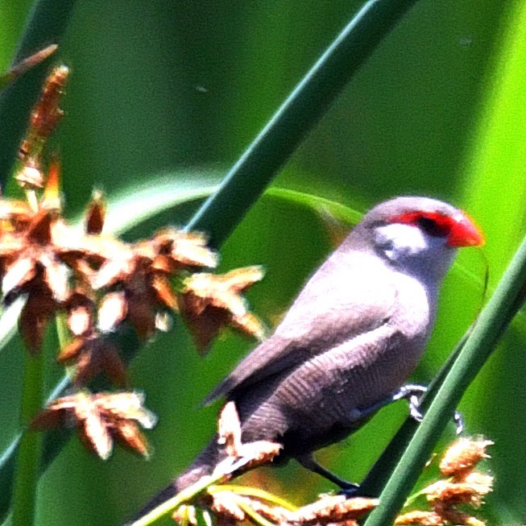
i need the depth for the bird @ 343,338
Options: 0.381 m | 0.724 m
0.381 m
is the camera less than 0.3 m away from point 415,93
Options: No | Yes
No
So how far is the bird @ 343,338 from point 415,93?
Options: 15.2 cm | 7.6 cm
7.6 cm
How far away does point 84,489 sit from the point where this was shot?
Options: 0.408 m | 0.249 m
0.408 m
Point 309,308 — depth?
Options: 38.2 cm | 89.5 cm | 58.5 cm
38.2 cm
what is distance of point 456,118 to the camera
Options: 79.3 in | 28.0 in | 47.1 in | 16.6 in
16.6 in
